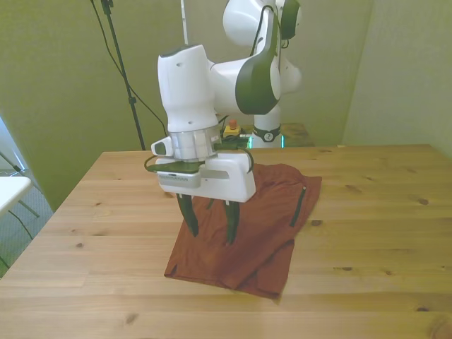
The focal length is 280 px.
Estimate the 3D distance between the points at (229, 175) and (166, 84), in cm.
17.1
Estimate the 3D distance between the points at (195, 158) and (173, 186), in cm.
10.9
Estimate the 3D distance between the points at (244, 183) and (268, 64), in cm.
19.9
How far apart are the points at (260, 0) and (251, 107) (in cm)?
28.8
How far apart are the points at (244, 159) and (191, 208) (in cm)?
17.5
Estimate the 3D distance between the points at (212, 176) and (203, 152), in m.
0.047
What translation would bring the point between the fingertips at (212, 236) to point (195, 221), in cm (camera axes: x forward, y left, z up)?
1.7, 3.4, 2.7
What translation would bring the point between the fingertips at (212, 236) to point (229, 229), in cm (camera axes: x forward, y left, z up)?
-4.9, -3.3, 2.6
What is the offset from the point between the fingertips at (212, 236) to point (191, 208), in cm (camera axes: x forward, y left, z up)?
0.2, 4.2, 5.5
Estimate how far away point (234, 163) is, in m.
0.439
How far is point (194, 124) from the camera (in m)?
0.439
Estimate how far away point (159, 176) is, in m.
0.545
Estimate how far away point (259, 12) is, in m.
0.562
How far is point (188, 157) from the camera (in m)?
0.456
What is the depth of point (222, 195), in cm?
47.2
